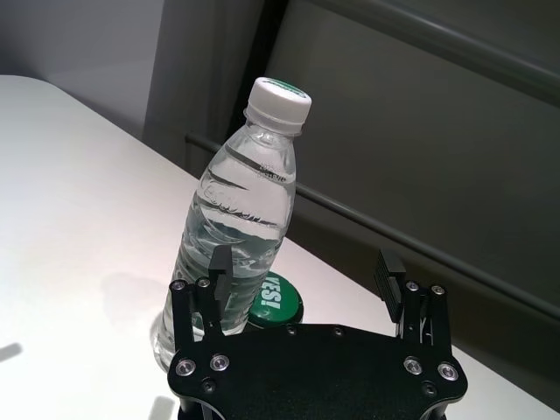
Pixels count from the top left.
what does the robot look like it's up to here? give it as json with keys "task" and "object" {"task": "seems to be reaching for an object", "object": "clear plastic bottle"}
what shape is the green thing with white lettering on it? round, like a disc
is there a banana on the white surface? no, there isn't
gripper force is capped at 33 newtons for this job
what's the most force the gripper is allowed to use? 33 newtons
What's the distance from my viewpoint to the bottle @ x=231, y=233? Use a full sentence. The z-distance from the camera to the bottle @ x=231, y=233 is 18.3 cm.
